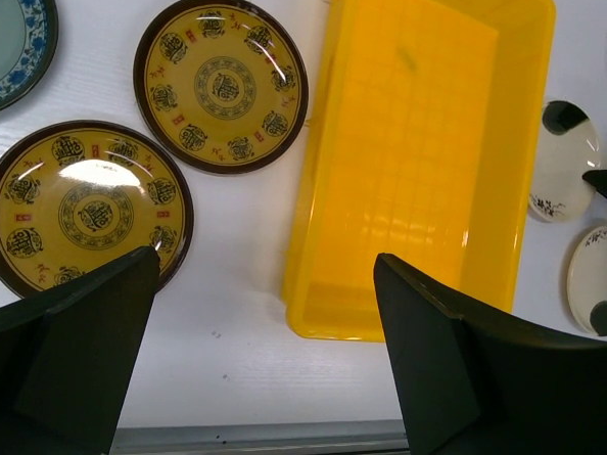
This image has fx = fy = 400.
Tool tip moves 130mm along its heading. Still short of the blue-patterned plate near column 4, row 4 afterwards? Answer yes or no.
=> yes
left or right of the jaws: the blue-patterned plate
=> left
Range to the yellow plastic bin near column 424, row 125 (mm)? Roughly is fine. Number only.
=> 434
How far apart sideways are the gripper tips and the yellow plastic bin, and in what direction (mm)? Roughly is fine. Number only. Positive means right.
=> +160
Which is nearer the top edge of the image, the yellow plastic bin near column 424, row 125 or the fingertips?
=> the yellow plastic bin near column 424, row 125
